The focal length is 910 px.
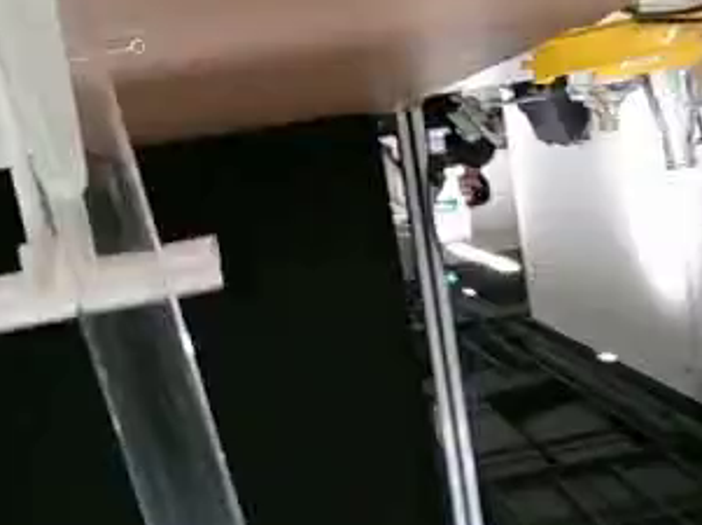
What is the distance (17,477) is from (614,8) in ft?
3.788

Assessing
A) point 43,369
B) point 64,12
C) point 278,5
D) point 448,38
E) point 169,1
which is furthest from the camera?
point 43,369

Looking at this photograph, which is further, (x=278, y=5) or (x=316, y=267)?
(x=316, y=267)

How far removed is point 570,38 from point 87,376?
92.5 cm

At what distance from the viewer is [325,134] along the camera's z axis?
4.655 feet

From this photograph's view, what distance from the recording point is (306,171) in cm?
142.0

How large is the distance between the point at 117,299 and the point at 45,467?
1324mm

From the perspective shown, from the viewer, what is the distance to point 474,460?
1.435 m

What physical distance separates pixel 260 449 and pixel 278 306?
0.230m

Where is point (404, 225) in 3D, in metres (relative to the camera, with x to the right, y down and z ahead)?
(0.086, -0.058, 1.446)

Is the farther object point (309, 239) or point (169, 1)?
point (309, 239)

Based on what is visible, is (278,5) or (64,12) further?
(278,5)

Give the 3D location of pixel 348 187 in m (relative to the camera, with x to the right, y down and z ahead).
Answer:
(-0.003, -0.115, 1.429)

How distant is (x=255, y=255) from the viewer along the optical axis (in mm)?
1418

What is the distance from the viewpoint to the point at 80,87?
169 millimetres

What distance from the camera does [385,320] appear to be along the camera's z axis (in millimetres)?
1450

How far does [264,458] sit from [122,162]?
1.300 m

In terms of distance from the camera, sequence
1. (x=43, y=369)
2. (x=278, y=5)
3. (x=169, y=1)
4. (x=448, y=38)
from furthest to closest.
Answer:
(x=43, y=369) > (x=448, y=38) > (x=278, y=5) > (x=169, y=1)

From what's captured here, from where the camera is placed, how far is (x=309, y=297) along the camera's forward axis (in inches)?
56.41

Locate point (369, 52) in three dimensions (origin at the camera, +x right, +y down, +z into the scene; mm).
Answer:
(14, -153, 670)

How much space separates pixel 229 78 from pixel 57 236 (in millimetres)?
533

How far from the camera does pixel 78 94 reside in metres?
0.166

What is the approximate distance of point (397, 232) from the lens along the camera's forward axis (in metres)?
1.450
